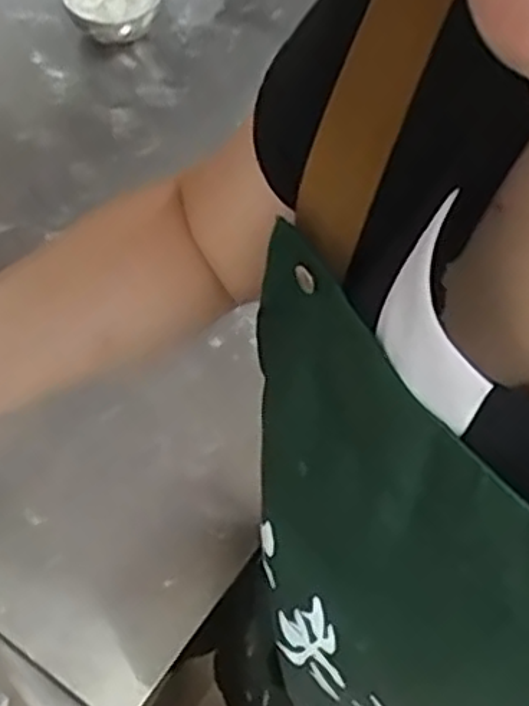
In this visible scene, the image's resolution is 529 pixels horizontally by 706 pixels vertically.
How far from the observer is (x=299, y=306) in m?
0.328

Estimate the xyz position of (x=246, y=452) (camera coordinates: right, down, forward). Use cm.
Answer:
(-1.5, 8.5, 68.7)

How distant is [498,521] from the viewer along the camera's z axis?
0.241 meters

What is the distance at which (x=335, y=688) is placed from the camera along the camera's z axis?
333 mm

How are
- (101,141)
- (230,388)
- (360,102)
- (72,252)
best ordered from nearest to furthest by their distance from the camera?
(360,102) → (72,252) → (230,388) → (101,141)

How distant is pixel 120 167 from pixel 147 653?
1.661 feet

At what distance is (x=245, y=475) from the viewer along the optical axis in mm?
679

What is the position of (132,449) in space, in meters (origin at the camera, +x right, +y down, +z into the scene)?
(-0.113, 0.083, 0.690)

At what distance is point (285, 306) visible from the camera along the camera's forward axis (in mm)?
336

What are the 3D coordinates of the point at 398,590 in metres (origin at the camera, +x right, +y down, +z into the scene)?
(0.049, 0.087, 0.294)

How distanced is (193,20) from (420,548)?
2.692ft

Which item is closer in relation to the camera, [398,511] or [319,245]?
[398,511]

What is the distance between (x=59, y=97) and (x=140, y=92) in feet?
0.311

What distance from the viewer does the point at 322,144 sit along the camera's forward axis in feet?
1.003

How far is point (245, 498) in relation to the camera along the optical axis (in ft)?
2.195

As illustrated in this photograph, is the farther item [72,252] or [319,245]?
[72,252]

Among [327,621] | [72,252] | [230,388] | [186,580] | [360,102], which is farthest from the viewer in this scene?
[230,388]

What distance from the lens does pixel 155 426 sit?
27.54 inches

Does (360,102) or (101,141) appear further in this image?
(101,141)

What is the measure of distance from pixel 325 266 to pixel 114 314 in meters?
0.151

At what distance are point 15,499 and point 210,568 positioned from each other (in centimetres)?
16.7

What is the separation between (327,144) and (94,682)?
46.2 centimetres

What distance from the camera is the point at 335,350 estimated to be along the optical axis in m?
0.303
